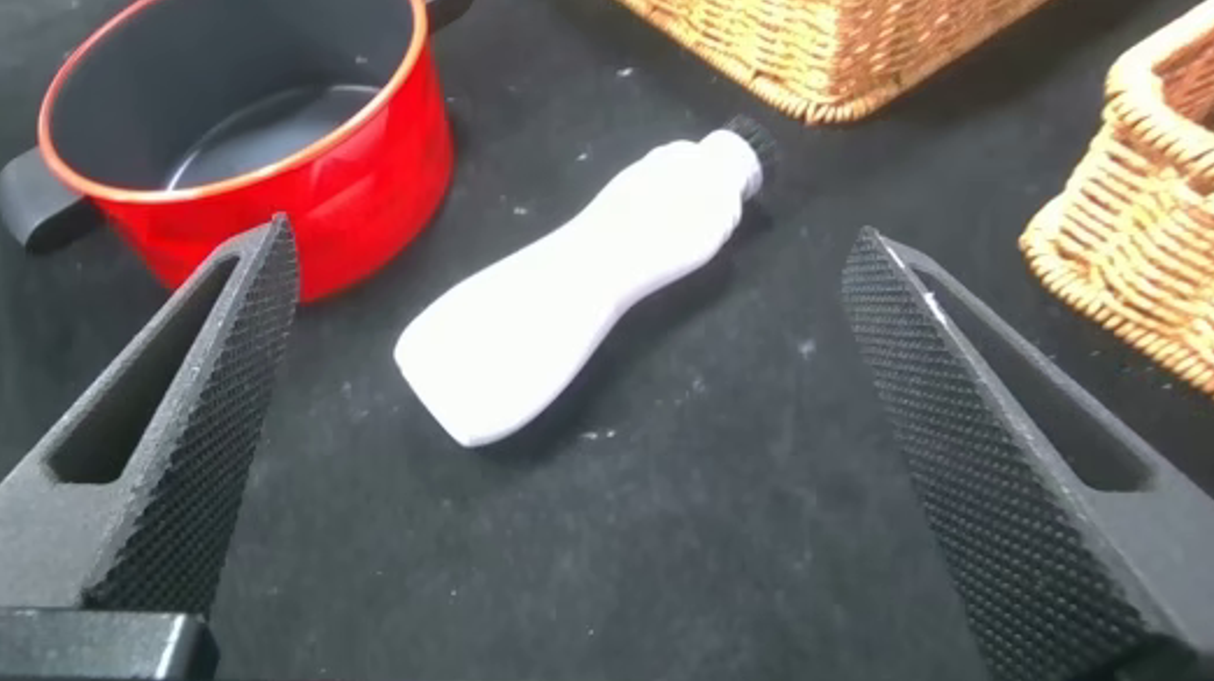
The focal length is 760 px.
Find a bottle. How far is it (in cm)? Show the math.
Position in the image: (575, 291)
Edges: (426, 406), (752, 146)
Apparent size = √((752 − 426)² + (406 − 146)²) = 417 px
Actual size ≈ 14.1 cm
Depth = focal length × actual size ÷ apparent size = 760 × 14.1 ÷ 417 = 25.7 cm
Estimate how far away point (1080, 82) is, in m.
0.29
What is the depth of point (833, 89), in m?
0.29
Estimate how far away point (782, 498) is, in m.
0.21
